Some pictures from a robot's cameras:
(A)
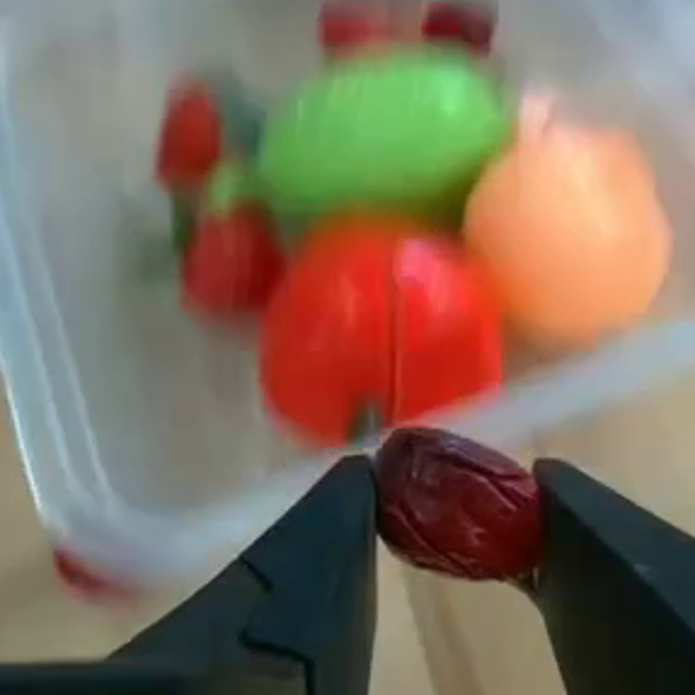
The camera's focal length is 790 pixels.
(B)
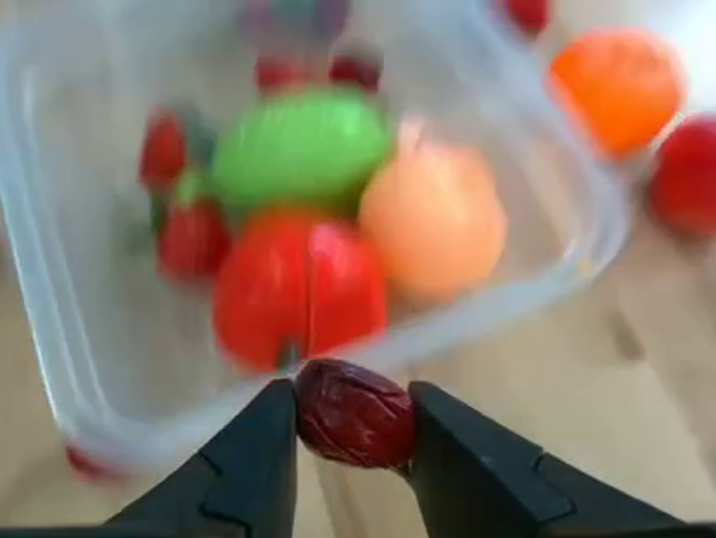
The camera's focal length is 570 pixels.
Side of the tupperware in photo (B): left.
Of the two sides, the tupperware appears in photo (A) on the left.
